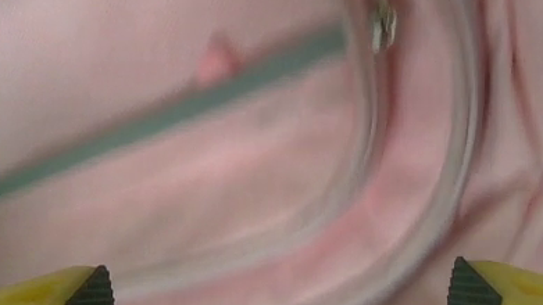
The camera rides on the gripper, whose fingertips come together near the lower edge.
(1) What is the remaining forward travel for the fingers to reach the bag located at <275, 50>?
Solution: approximately 3.6 in
